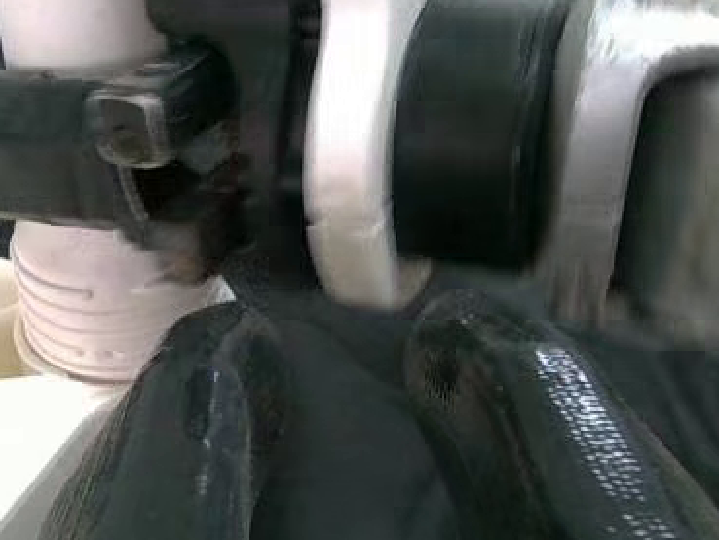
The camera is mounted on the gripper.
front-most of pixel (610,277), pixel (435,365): pixel (435,365)
